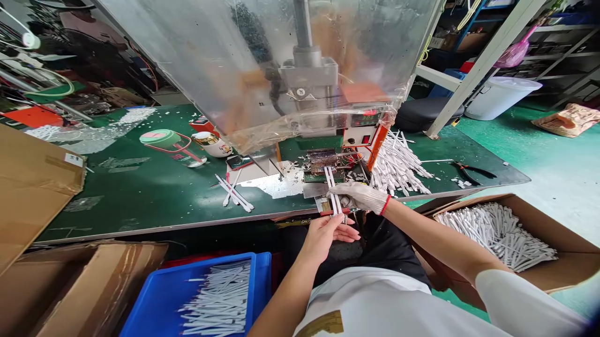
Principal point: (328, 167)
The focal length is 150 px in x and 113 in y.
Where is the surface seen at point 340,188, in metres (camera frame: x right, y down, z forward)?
(0.027, 0.063, 0.343)

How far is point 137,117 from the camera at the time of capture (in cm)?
81.6

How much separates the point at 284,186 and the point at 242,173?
0.178 m

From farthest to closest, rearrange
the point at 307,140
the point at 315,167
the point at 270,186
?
1. the point at 270,186
2. the point at 315,167
3. the point at 307,140

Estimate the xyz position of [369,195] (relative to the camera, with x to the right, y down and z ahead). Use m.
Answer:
(0.087, 0.079, 0.319)

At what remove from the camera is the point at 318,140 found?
30.2 centimetres

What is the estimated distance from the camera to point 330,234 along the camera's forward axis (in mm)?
276

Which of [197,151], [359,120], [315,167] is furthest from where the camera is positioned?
[197,151]

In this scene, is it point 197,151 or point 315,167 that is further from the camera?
point 197,151

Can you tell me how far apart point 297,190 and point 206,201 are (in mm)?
273

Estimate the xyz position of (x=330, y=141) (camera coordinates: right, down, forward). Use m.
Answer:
(0.003, -0.071, 0.304)

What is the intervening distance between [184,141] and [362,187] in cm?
63.6

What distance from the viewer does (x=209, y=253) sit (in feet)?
3.606

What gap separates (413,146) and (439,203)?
552 mm

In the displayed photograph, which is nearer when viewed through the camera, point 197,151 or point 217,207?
point 217,207

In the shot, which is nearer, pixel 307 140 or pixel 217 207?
pixel 307 140

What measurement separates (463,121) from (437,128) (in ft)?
6.338

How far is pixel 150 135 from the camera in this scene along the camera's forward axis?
439 mm

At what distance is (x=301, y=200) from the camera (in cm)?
43.3

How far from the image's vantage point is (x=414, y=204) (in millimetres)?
1210

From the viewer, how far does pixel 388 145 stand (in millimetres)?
579

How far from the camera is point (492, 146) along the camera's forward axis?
1.634 m

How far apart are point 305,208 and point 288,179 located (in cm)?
14.3
